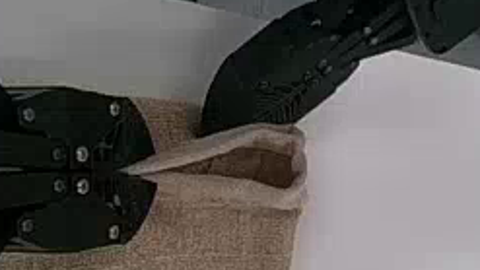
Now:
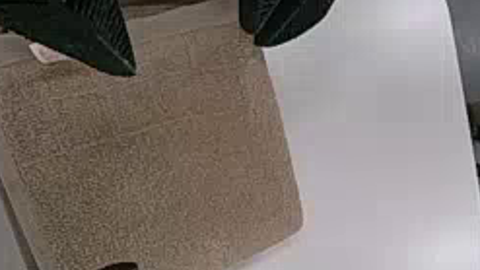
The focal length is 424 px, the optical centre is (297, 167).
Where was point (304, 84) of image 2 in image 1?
[359, 204]
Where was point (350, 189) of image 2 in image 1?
out of view
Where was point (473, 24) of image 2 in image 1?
out of view
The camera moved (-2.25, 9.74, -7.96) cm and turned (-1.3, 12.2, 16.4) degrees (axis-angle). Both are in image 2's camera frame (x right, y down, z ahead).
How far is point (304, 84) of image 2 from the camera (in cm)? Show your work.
Same point in image 1: (359, 204)
Lens distortion: small
Corrected for the turn = (359, 204) rotated by (1.3, -12.2, -16.4) degrees = (276, 188)
Parallax in y = 188 - 84 = 104 px
Pixels from centre = 188 - 167 = 21 px
Depth = (focal length * move down - pixels from centre * move ahead) / parallax = (424 * 9.74 - 21 * (-7.96)) / 104 = (4129.76 - (-167.16)) / 104 = 4296.92 / 104 = 41.3 cm
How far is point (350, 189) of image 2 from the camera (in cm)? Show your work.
Same point in image 1: out of view, so can't triangulate
Estimated depth ~ 44.3 cm
